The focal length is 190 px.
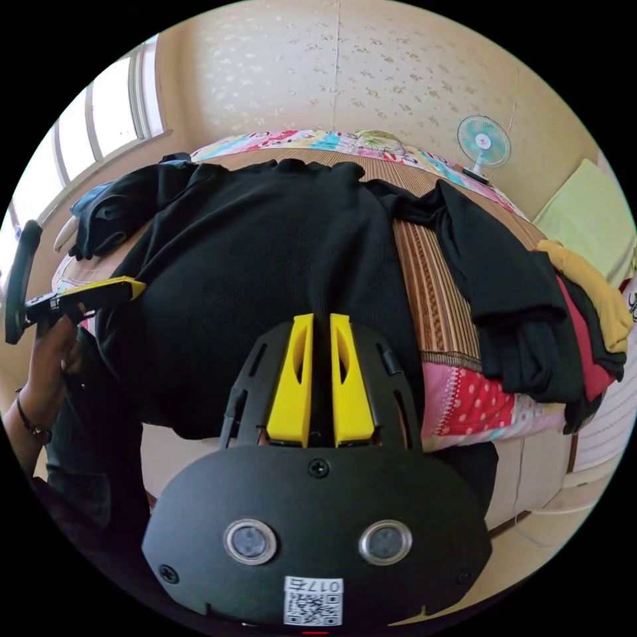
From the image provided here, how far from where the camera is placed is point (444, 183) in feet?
0.75

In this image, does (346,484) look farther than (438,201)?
No

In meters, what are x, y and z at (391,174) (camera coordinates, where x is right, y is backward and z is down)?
(0.248, -0.472, -0.500)

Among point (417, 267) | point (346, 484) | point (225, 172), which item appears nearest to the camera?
point (346, 484)

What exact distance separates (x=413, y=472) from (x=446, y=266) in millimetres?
283

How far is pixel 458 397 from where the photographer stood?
0.15 metres

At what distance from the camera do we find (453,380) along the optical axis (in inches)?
5.98

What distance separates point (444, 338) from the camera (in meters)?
0.17

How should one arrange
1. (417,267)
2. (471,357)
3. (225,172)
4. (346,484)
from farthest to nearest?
1. (225,172)
2. (417,267)
3. (471,357)
4. (346,484)

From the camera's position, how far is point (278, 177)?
321mm

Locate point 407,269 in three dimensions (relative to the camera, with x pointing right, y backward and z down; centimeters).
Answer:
(11.8, -22.4, -7.2)

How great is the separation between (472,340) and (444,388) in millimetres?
76

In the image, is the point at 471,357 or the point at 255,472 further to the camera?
the point at 471,357

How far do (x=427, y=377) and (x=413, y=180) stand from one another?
2.149 ft

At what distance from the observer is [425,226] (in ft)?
0.94

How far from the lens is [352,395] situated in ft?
0.24

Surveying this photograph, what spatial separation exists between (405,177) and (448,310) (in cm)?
56.6

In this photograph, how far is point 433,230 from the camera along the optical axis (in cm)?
28.2

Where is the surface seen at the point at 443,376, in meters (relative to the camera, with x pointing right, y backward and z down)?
(0.124, -0.154, 0.051)

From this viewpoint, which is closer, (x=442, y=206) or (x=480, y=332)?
(x=480, y=332)

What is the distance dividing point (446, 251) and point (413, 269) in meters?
0.08

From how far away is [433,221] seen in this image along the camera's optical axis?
272 millimetres
